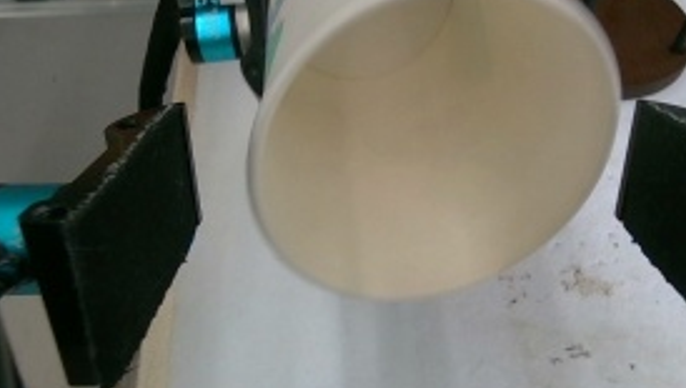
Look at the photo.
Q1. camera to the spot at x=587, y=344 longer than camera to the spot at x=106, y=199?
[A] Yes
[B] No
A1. [A]

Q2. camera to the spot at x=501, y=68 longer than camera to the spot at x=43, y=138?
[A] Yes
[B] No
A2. [B]

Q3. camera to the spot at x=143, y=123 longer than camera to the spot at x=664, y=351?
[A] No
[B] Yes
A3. [A]

